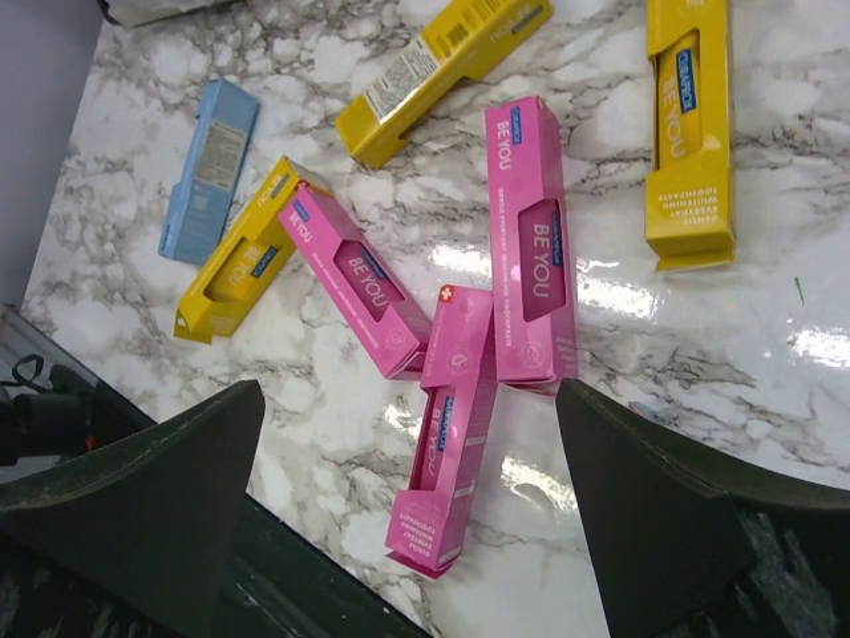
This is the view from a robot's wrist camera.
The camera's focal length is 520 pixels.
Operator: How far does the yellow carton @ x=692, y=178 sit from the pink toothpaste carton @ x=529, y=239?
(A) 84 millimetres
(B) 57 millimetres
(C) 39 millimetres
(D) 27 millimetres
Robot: (A)
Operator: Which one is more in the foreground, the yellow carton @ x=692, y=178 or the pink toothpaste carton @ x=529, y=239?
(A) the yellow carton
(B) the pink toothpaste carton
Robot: (A)
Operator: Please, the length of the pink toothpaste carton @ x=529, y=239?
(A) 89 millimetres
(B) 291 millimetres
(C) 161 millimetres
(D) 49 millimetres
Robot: (C)
